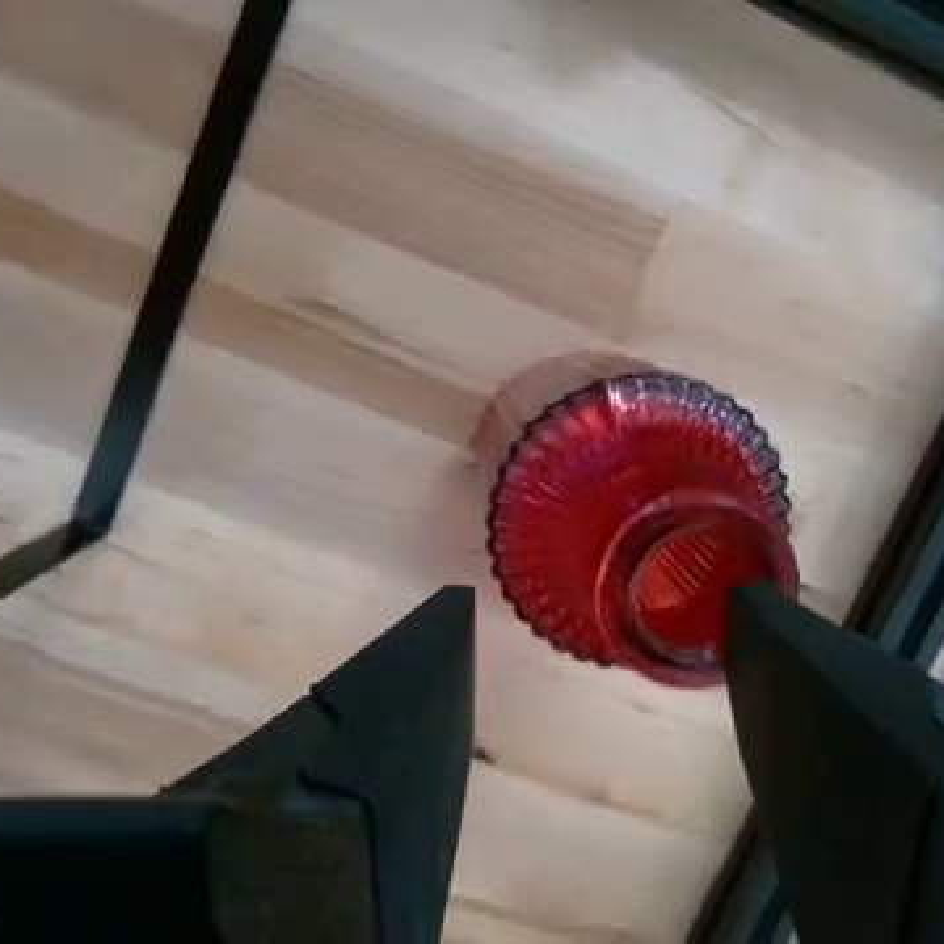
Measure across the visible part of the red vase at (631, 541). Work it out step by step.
Actual size ~ 5.2 cm
Edge pixels: (546, 642), (743, 410)
Apparent size = sqrt((743 - 546)**2 + (642 - 410)**2) = 304 px
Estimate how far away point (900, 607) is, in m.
0.251
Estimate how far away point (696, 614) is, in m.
0.124
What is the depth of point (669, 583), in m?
0.123
